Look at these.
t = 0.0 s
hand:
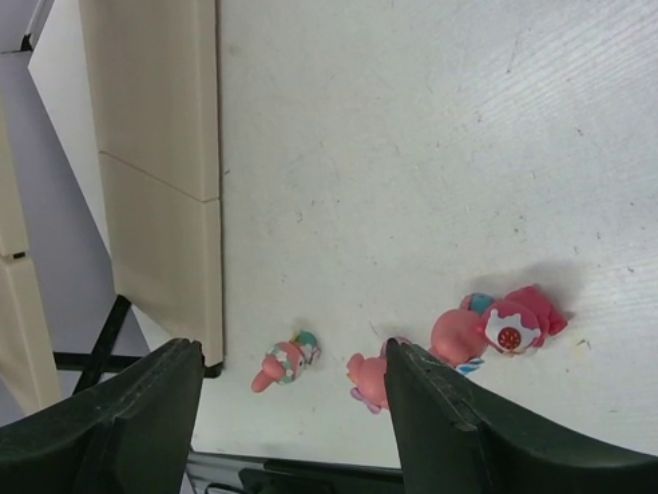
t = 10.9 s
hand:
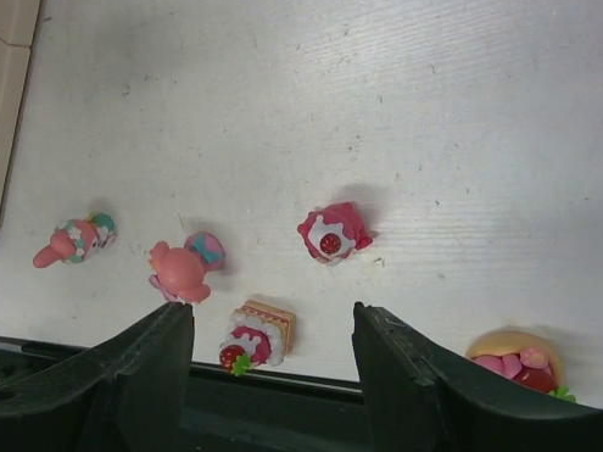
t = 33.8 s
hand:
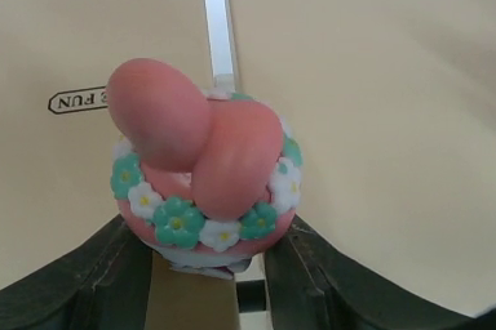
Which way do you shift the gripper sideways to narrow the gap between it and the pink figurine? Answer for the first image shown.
Right
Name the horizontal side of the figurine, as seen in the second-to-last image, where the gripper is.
Right
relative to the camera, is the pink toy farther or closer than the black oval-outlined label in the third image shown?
Closer
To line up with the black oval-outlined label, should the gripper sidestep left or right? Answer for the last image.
Left
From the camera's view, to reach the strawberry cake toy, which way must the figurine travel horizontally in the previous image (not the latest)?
Right
